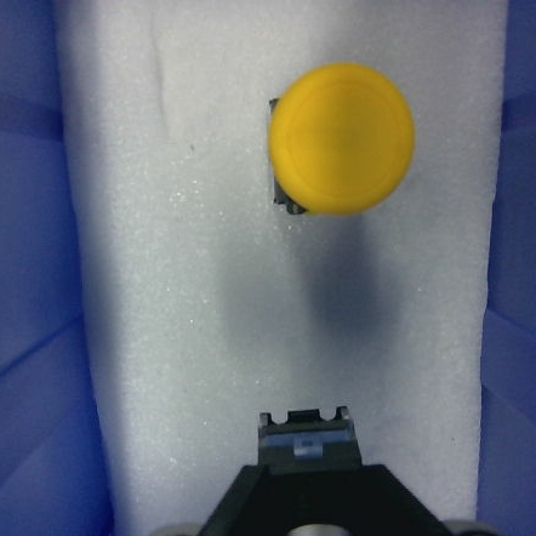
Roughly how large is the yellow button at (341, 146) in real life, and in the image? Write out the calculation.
Real span ≈ 3.8 cm
Opposite edges: (341, 63), (341, 214)
Apparent span = 214 - 63 = 151 px
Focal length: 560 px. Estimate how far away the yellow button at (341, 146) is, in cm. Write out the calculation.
Depth = focal length × real span / apparent span = 560 × 3.8 / 151 = 14.1 cm
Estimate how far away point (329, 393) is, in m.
0.238
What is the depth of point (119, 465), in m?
0.244
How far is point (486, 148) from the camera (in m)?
0.220
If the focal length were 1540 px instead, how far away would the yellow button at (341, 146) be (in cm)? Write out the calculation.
Depth = focal length × real span / apparent span = 1540 × 3.8 / 151 = 38.8 cm
